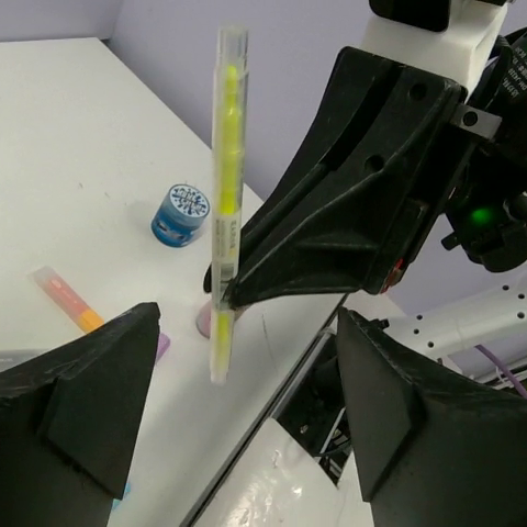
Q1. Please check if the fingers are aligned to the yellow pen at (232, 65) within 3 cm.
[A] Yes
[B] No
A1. B

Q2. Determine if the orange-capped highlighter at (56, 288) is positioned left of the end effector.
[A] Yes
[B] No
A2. A

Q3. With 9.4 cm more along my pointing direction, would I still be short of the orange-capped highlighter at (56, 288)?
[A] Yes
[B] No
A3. A

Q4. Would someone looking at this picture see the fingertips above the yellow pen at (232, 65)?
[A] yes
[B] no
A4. B

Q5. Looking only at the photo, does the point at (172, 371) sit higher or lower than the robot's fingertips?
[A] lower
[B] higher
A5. A

